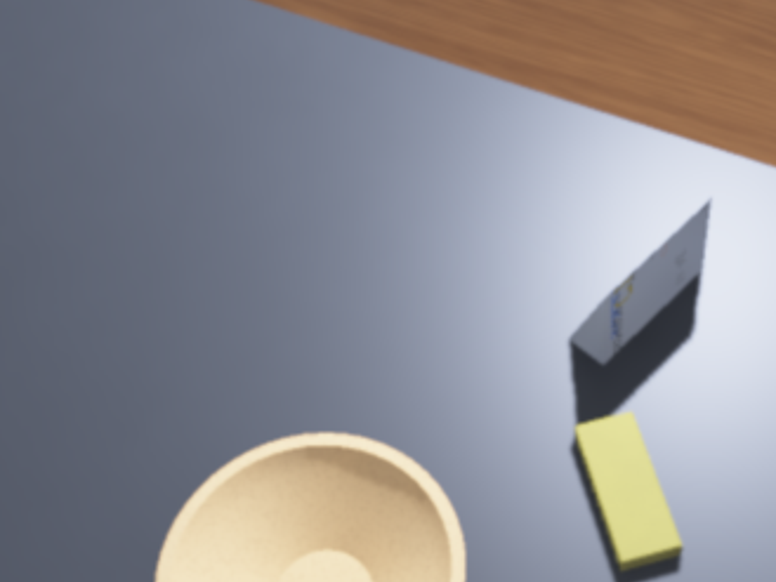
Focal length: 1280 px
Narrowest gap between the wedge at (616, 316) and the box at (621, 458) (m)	0.030
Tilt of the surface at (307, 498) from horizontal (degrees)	37
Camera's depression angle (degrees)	54
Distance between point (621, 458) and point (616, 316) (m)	0.059
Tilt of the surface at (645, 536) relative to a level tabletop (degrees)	0
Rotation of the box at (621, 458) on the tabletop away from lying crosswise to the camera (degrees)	78
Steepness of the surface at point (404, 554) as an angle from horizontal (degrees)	37
